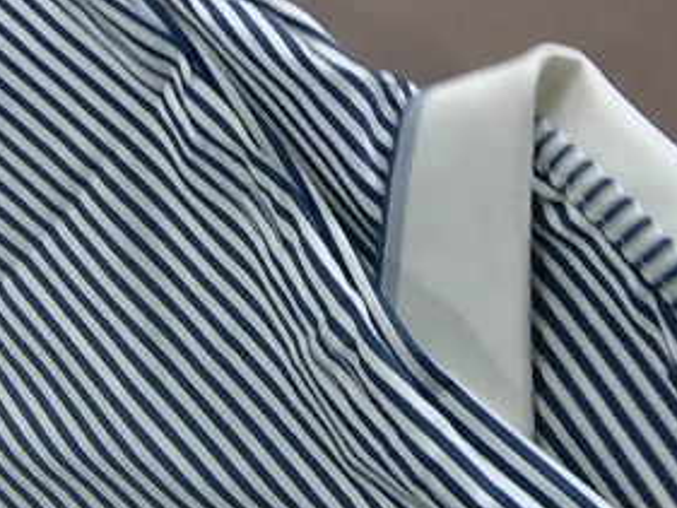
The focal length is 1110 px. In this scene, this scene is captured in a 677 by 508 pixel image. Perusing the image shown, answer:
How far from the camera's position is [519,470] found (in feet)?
0.903

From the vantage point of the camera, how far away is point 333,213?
0.306 metres

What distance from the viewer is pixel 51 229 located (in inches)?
13.29

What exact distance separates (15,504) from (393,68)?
169 mm

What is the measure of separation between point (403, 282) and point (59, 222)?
110 mm

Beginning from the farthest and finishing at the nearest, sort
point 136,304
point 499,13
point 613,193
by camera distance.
point 136,304
point 499,13
point 613,193

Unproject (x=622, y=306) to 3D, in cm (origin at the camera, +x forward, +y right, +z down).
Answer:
(27.7, 7.0, 1.3)

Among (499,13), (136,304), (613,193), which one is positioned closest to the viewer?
(613,193)

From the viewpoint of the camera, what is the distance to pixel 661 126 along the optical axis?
0.942 feet

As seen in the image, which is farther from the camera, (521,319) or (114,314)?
(114,314)

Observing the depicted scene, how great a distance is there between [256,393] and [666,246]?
0.382ft

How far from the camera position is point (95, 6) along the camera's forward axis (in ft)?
1.078

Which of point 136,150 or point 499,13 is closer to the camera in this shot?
point 499,13

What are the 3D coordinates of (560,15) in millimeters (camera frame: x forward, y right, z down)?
(296, 60, -64)

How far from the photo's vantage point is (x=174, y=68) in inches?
12.64

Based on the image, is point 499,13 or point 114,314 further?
point 114,314

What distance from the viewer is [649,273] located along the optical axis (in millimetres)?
274

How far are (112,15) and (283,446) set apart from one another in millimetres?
135

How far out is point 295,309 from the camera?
30.5 centimetres

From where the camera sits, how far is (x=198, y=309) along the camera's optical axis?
31.8cm

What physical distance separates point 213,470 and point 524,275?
0.335 ft

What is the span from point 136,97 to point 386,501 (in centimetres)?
13.5

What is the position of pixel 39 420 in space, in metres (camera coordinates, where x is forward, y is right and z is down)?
(0.332, -0.087, 0.048)
